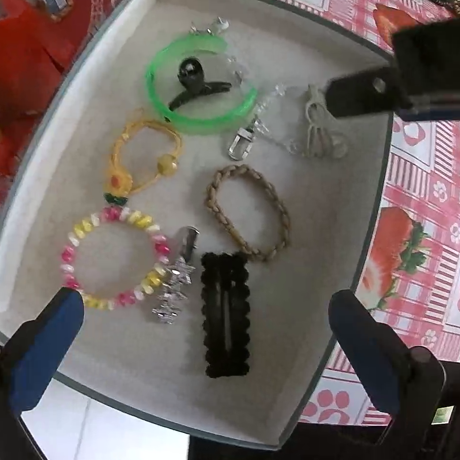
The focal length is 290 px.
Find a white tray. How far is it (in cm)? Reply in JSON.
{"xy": [142, 367], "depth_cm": 16.7}
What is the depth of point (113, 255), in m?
0.177
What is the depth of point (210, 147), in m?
0.189
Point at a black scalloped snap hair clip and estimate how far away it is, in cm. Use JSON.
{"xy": [224, 276], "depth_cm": 17.2}
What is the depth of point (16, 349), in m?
0.065
